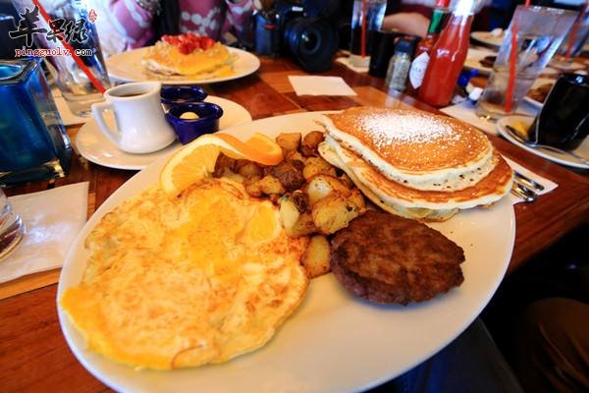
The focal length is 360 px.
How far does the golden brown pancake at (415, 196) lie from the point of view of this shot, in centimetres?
I'd say 27.9 cm.
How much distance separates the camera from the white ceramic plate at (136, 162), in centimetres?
It's 32.1 cm away.
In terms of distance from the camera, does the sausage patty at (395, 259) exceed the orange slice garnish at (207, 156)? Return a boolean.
False
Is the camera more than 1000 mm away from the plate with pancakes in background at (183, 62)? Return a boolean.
False
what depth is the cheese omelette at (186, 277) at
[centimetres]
Approximately 21.5 cm.
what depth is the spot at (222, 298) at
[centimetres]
21.0 cm.
